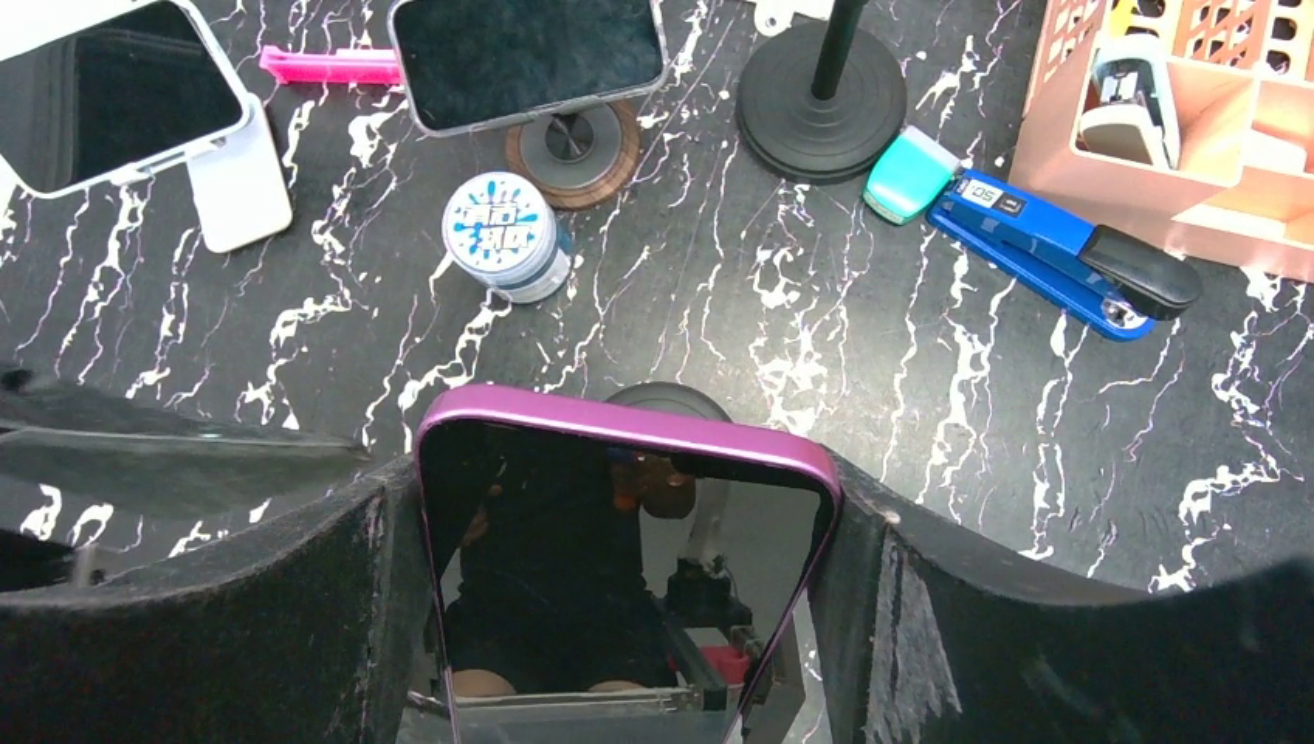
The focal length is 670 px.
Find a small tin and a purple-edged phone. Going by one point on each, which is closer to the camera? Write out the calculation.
Small tin: pixel (501, 233), depth ~ 39.2 cm
Purple-edged phone: pixel (628, 575), depth ~ 12.2 cm
Compare the depths: 12.2 < 39.2
Closer: purple-edged phone
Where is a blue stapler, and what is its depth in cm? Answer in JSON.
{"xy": [1054, 256], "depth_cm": 39.5}
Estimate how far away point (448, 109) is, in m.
0.382
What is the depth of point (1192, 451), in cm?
41.0
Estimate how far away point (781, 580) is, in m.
0.121
